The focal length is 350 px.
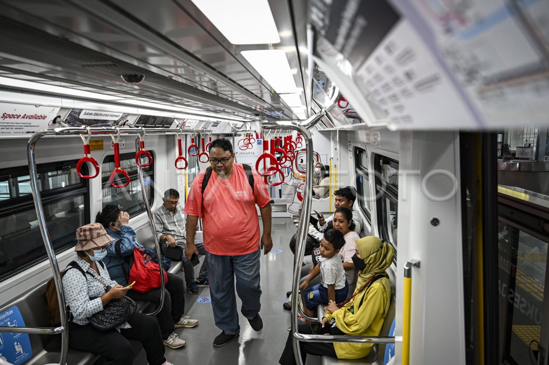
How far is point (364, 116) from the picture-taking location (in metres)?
1.14

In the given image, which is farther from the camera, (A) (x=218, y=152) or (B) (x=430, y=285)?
(A) (x=218, y=152)

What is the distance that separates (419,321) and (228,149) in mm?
2439

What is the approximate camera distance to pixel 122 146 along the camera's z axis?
5.18 metres

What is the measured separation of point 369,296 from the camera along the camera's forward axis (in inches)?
95.6

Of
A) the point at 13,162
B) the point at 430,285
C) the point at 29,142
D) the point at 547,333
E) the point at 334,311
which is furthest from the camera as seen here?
the point at 13,162

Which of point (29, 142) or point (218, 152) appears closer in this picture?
point (29, 142)

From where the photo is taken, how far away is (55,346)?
314 cm

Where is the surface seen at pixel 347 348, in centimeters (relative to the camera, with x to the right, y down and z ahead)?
(52, 117, 246)

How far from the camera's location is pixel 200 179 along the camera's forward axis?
355 centimetres

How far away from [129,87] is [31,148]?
83 centimetres

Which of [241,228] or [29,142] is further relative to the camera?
[241,228]

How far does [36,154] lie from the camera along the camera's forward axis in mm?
3559

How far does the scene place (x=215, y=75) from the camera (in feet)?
5.53

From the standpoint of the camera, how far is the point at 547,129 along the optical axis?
645 centimetres

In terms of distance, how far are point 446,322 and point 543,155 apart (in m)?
7.58

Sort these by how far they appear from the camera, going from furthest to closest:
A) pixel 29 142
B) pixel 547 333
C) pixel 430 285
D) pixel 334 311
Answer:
pixel 334 311 > pixel 29 142 > pixel 547 333 > pixel 430 285

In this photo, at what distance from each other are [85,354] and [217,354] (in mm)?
1200

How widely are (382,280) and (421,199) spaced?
4.28 ft

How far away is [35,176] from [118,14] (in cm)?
202

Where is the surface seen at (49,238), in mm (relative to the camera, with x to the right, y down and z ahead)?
(-1557, 389, 2444)

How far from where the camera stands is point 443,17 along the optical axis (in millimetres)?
366

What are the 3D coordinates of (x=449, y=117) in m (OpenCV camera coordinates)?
(0.28, -0.10, 0.56)
